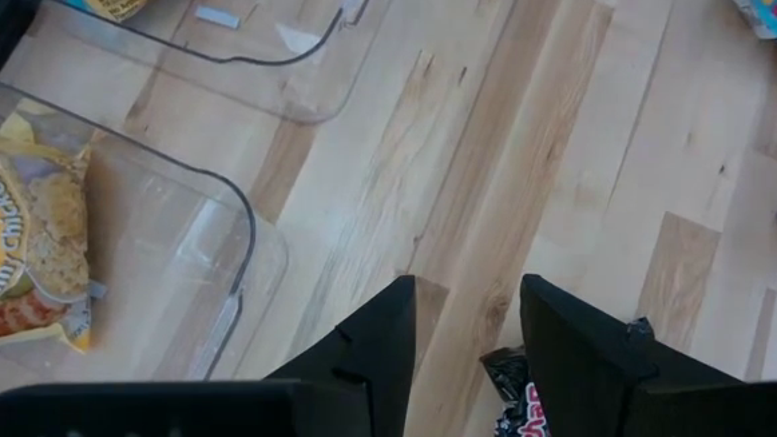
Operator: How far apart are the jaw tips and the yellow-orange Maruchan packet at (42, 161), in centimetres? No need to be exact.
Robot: Around 29 cm to the yellow-orange Maruchan packet at (42, 161).
